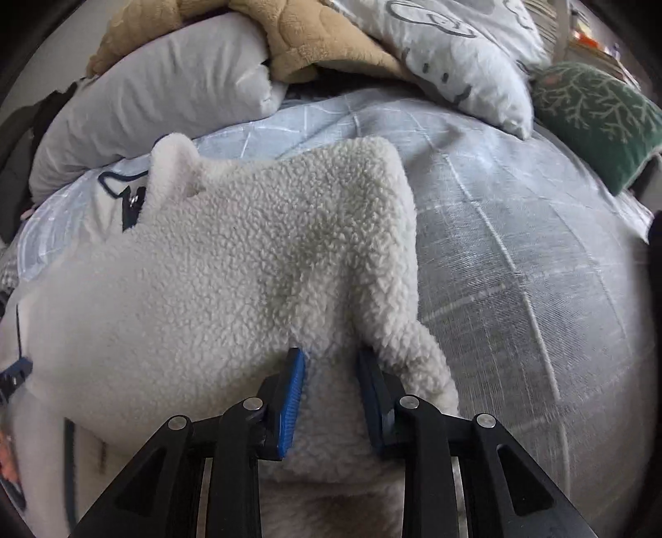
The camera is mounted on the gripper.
<question>Judge whether the spot at (388, 105) lies more than 170 millimetres away from the camera. (Y/N)</question>
<answer>Y</answer>
<question>Between the spot at (384, 385) and the spot at (410, 216), how much farther out is the latter in mm?</question>
<answer>38</answer>
<question>Say whether the spot at (205, 251) is located less than 70 millimetres from the camera that shot this. (Y/N)</question>
<answer>N</answer>
<question>Let me check the distance from the spot at (367, 359) to the spot at (205, 251). (Unit: mm)</question>
<answer>118</answer>
<question>What is the direct line distance between the spot at (370, 184) and the spot at (384, 385) in mm?</question>
<answer>104</answer>
<question>What is the distance between the camera and the spot at (378, 397) in mm?</question>
<answer>79</answer>
